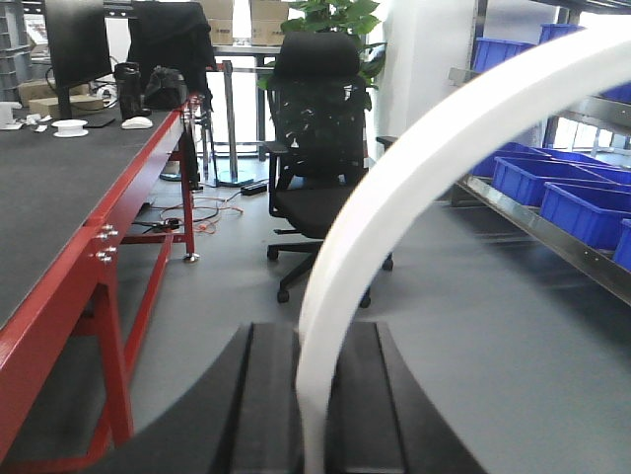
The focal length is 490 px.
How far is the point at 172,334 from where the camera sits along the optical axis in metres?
1.899

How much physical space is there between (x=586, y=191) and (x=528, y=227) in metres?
0.272

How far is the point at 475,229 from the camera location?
9.387 feet

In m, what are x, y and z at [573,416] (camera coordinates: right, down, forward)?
(0.855, 0.643, 1.559)

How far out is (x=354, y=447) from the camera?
0.070 metres

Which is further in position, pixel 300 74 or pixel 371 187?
pixel 300 74

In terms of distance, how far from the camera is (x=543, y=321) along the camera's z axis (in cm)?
203.7

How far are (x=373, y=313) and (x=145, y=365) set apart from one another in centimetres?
92.4

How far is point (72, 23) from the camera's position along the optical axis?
1.632 metres

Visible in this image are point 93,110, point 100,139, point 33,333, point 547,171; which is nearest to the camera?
point 33,333

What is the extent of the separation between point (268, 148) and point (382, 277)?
844mm

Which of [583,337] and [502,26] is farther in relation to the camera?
[502,26]

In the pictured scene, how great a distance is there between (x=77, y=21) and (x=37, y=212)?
942 millimetres

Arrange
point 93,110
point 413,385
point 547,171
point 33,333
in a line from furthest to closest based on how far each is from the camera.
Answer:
point 547,171 > point 93,110 > point 33,333 > point 413,385

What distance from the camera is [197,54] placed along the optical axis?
2.427m

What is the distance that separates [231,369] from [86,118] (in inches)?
78.36

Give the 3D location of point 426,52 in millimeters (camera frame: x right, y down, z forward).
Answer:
(698, -934, 2812)

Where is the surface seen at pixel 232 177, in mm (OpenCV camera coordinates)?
(-521, -268, 3455)

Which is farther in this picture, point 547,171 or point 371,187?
point 547,171

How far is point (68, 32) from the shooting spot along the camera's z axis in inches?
62.88

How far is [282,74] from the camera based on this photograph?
221.5cm

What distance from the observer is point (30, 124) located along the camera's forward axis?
1.741 meters

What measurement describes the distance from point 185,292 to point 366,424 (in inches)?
86.24
